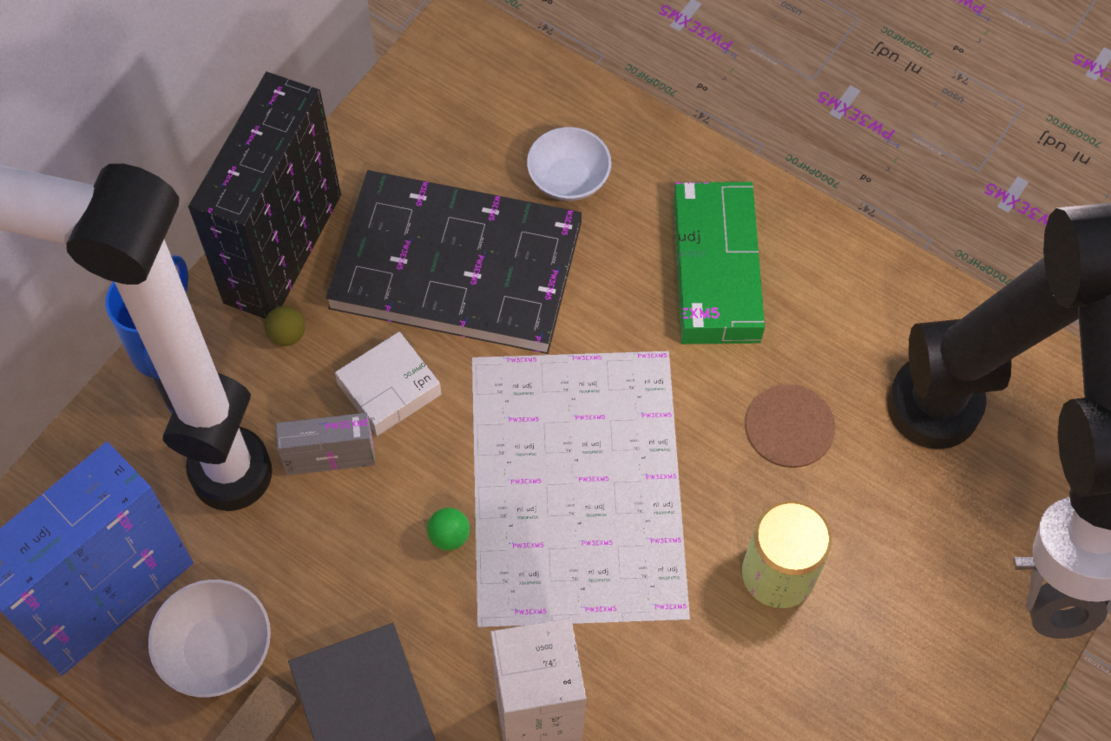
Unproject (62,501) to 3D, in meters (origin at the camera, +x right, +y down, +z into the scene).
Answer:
(-0.438, 0.117, 1.476)

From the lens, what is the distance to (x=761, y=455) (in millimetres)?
1723

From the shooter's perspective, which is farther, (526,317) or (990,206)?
(990,206)

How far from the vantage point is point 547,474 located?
5.624 feet

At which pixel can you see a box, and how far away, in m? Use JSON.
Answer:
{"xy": [539, 682], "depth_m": 1.390}

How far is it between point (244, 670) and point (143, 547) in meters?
0.160

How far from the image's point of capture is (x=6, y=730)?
8.208 ft

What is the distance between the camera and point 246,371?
5.782 ft

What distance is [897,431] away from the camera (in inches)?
68.45

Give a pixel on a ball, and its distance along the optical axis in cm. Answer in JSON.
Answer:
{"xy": [285, 325], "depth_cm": 174.1}

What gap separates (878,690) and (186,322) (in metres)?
0.751

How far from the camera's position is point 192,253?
2.132 meters

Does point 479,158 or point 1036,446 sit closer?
point 1036,446

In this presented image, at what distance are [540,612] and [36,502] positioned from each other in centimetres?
49.3

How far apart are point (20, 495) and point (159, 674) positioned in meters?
0.262

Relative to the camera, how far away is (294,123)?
5.443 feet

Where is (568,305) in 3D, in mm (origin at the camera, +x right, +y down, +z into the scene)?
(14, -70, 1800)

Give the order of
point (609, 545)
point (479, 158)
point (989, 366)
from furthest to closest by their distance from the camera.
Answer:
point (479, 158), point (609, 545), point (989, 366)

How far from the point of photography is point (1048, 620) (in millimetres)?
1406
